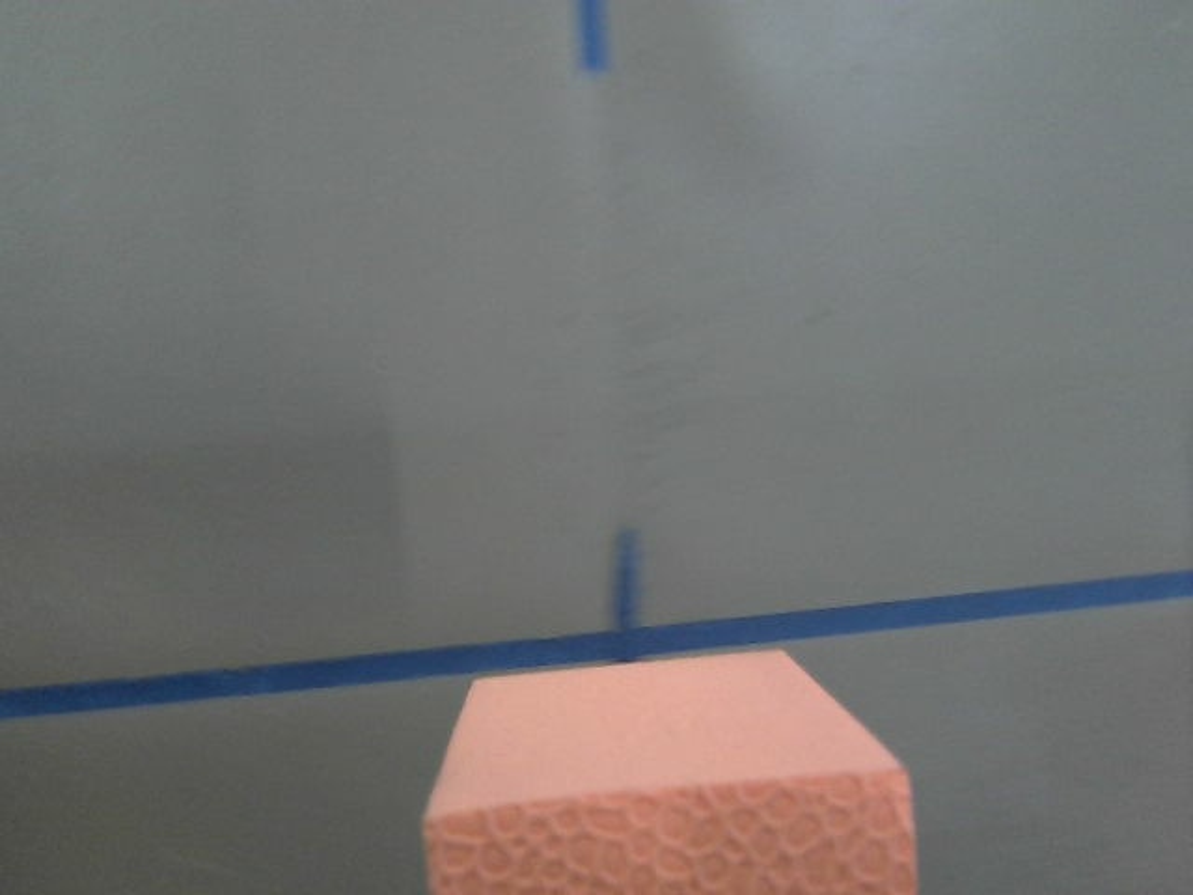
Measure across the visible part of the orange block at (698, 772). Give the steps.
True span ≈ 6.6 cm
Opposite edges: (440, 772), (905, 772)
Apparent span = 905 - 440 = 465 px
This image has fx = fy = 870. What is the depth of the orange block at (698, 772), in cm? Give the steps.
Depth = focal length · true span / apparent span = 870 · 6.6 / 465 = 12.3 cm
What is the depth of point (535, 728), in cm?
13.9
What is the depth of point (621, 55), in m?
0.311
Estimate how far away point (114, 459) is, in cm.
28.8
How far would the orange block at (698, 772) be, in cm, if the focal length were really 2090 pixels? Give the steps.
Depth = focal length · true span / apparent span = 2090 · 6.6 / 465 = 29.7 cm
